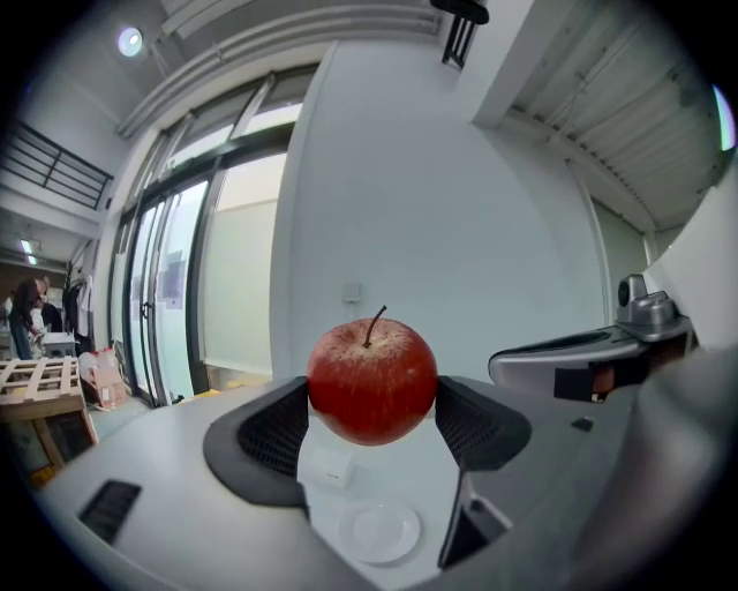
**Depth to the apple near (373, 380), please. Use inches. Just the number.**
3.6

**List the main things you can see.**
Apple, gripper, white plate, small white box, robot arm, glass doors, wooden pallet, person

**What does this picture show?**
A gripper holds a red apple above a white surface with a plate on it, in a room with tall windows and pale walls.

**Of the spot at pixel (520, 312) and the spot at pixel (262, 252), which has the smaller depth?**
spot at pixel (520, 312)

**distance from camera to the spot at pixel (258, 351)? Use inches. Just the number.**
39.8

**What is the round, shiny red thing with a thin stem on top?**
It is an apple.

